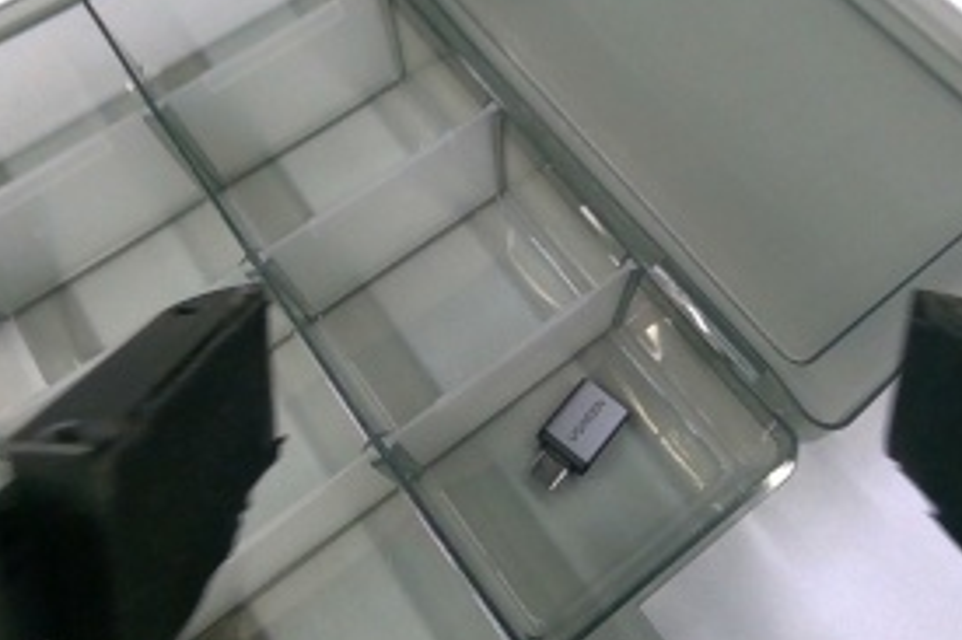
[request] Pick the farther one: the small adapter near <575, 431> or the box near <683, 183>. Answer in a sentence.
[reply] The box is farther.
